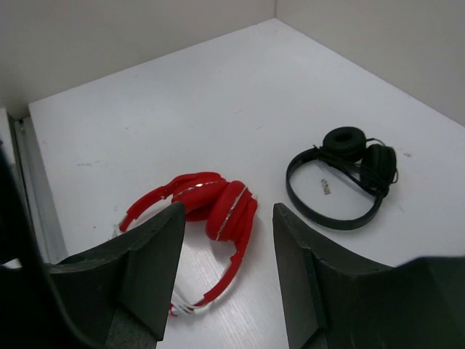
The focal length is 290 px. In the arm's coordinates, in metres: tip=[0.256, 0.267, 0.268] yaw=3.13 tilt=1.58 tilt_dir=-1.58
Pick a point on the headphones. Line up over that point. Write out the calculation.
Headphones: at (344, 148)
Going straight down, the gripper lands at: (243, 325)
Error right in the picture ≈ 0.160 m
Error up in the picture ≈ 0.236 m
Picture right, in the arm's axes = (cos(yaw), sin(yaw)) = (cos(3.13), sin(3.13)) = (-1.000, 0.012)
Picture up, in the arm's axes = (-sin(yaw), cos(yaw)) = (-0.012, -1.000)
Move = error right * picture right + error up * picture up = 0.160 * (-1.000, 0.012) + 0.236 * (-0.012, -1.000) = (-0.163, -0.234) m
New position = tip + move = (0.256, 0.267) + (-0.163, -0.234) = (0.093, 0.033) m
Length of the move = sqrt((-0.163)^2 + (-0.234)^2) = 0.285 m
Lined up before moving (within 0.02 m)? 0.285 >= 0.02, so no
